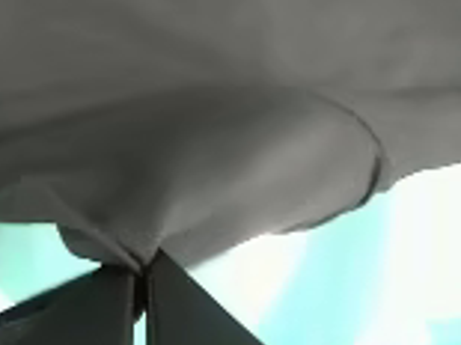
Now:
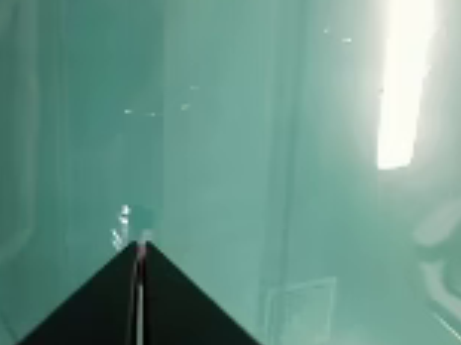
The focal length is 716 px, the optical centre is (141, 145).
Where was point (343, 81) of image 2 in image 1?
out of view
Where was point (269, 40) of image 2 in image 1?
out of view
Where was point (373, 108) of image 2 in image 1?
out of view
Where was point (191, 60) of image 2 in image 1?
out of view
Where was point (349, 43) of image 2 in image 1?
out of view
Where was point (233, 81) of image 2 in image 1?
out of view
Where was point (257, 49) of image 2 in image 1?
out of view
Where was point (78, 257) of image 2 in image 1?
out of view
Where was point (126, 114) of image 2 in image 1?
out of view
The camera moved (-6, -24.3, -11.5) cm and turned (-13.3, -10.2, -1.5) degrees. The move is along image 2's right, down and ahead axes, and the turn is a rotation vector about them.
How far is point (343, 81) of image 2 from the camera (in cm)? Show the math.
In image 1: out of view, so can't triangulate
Depth ≈ 41.6 cm
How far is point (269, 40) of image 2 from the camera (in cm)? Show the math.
In image 1: out of view, so can't triangulate
Depth ≈ 39.1 cm
